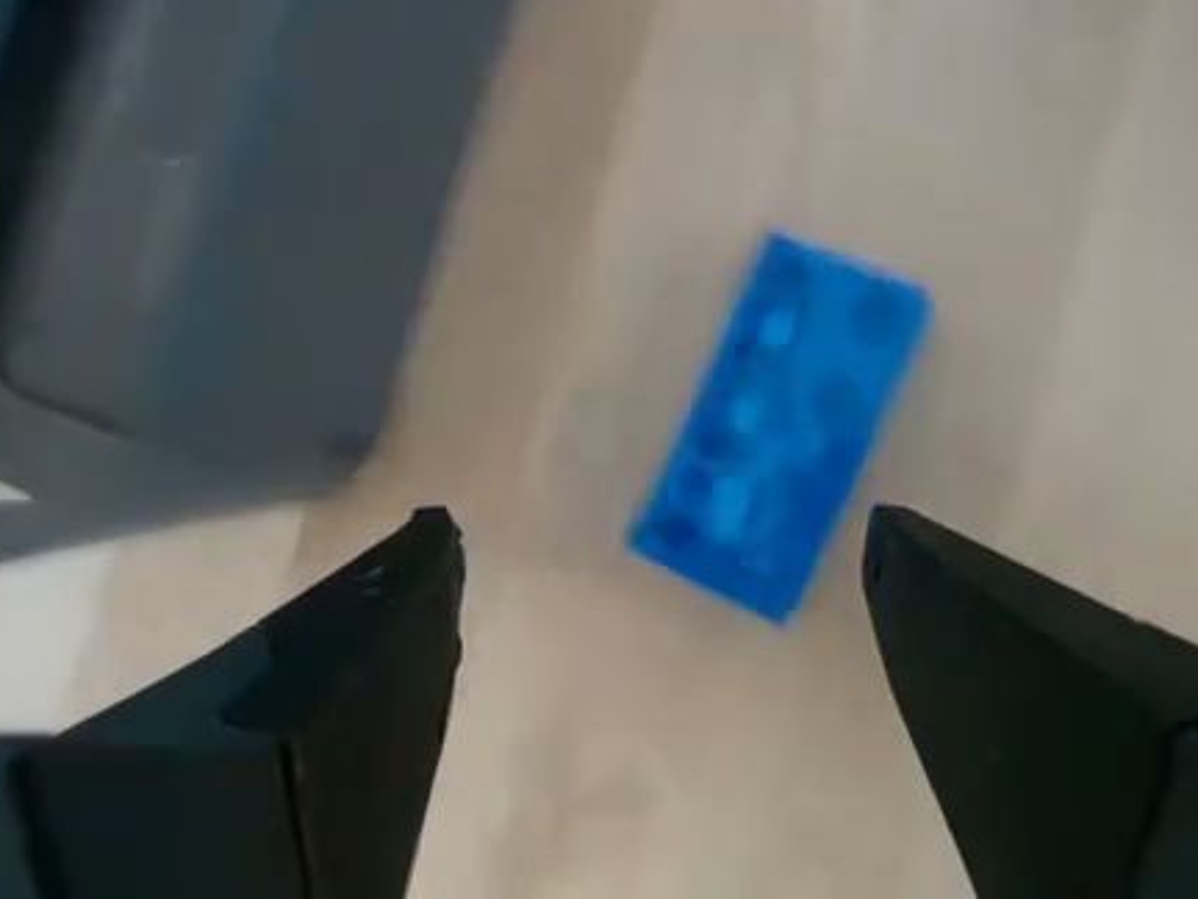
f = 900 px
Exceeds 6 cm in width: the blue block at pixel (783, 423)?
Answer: No.
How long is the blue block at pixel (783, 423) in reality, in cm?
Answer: 6.2 cm.
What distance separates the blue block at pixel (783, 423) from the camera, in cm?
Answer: 15.5 cm.
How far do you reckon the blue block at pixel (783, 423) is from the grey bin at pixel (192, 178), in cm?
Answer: 15.7 cm.
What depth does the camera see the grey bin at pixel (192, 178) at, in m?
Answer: 0.219 m.
